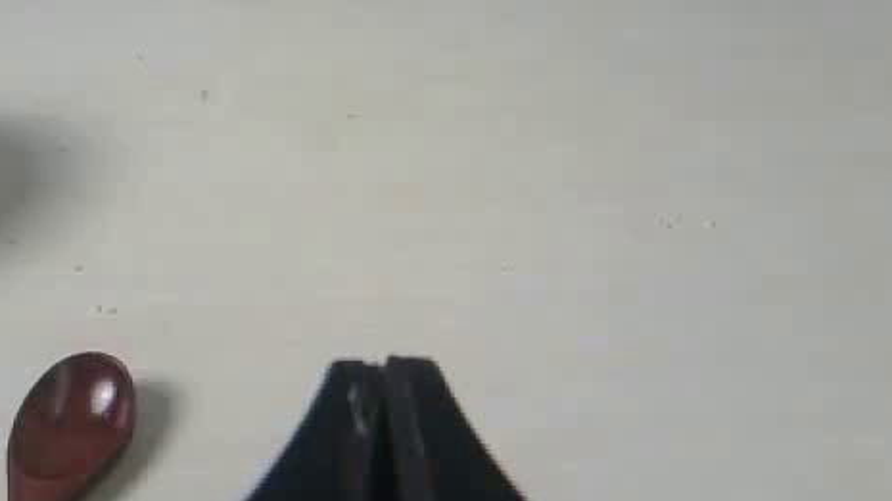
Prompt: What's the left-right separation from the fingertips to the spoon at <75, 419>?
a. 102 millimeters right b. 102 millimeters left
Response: b

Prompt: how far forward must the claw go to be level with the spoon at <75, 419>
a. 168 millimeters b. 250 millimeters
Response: a

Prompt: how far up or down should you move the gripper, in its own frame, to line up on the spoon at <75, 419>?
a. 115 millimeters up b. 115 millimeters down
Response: b

